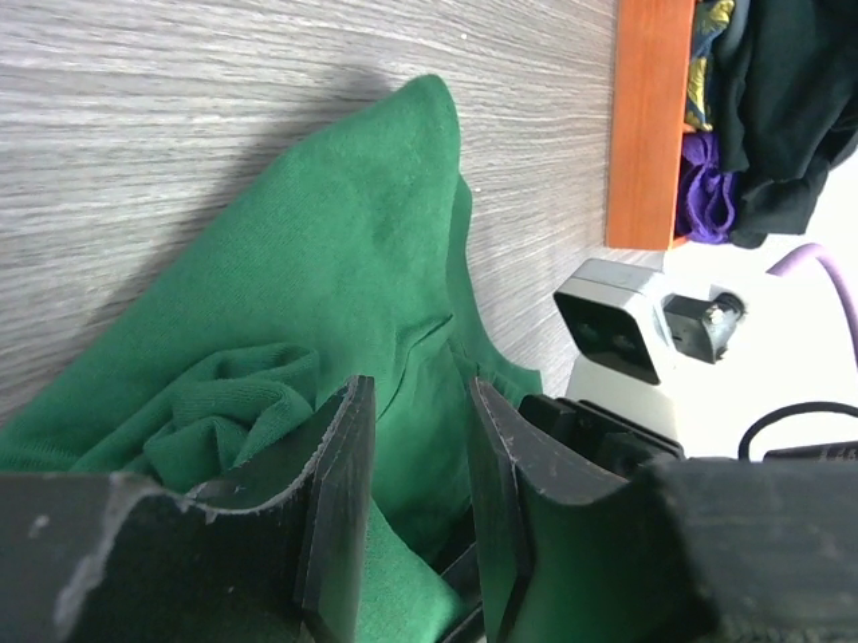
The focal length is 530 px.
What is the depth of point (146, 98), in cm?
12.0
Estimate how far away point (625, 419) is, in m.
0.202
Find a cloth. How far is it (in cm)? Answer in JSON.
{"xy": [704, 204], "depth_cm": 41.9}
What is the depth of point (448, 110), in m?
0.175
